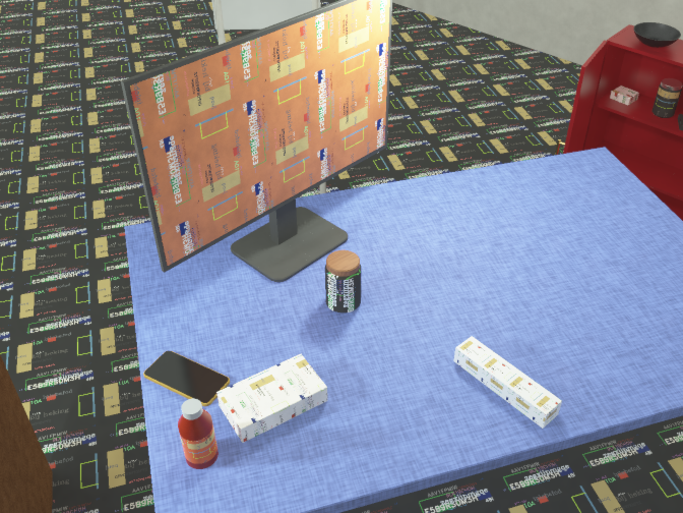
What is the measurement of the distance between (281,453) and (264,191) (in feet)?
1.736

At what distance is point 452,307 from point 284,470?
48.6cm

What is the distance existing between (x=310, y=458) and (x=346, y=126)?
71.3 centimetres

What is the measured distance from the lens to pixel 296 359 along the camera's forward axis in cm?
132.0

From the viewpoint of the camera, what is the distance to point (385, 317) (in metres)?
1.453

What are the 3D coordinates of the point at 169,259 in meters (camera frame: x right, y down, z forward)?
(-0.317, 0.005, 1.380)

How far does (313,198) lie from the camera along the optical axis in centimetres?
176.2

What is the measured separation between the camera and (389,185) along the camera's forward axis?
1.803 m

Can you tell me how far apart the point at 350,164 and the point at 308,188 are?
128 mm

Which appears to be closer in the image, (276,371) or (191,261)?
(276,371)

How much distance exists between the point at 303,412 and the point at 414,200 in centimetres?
67.2

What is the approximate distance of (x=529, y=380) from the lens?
1275mm

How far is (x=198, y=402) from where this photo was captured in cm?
113.9

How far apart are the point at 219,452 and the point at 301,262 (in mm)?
480

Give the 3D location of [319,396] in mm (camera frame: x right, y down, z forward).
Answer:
(-37, 240, 1274)

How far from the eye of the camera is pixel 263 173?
4.789 ft

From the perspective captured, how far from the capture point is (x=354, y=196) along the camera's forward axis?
69.58 inches

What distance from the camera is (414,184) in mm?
1806

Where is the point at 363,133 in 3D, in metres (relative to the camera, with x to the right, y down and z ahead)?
(0.048, -0.271, 1.634)
